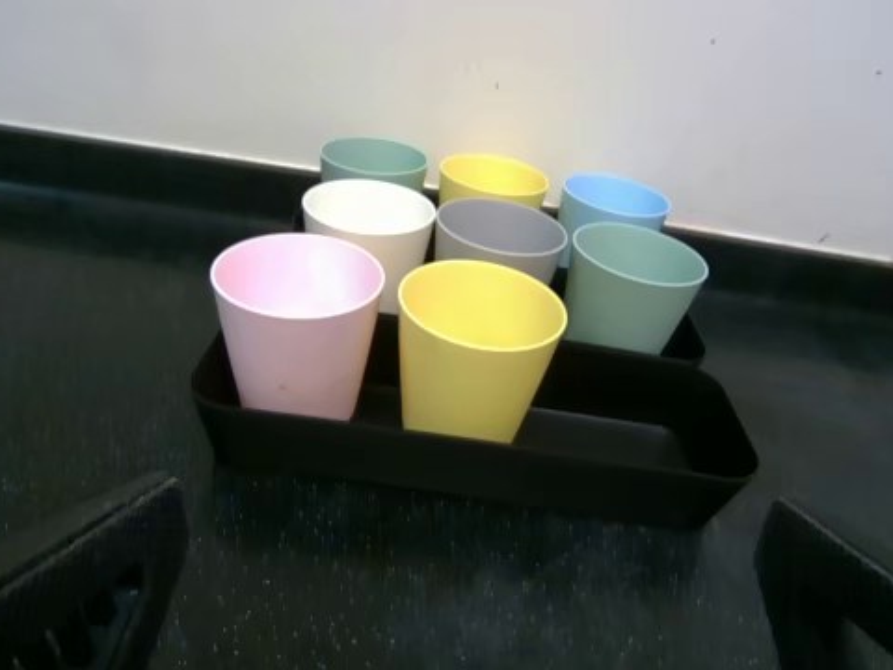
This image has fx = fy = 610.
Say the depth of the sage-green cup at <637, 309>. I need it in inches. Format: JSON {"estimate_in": 12.7}
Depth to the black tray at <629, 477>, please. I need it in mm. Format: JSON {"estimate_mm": 267}
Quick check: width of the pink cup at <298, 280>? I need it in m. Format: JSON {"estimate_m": 0.066}
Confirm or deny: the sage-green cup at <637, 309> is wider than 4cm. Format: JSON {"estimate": true}
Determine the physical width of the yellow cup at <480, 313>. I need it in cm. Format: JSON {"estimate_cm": 6.5}
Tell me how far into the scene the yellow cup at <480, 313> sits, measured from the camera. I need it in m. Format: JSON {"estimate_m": 0.301}
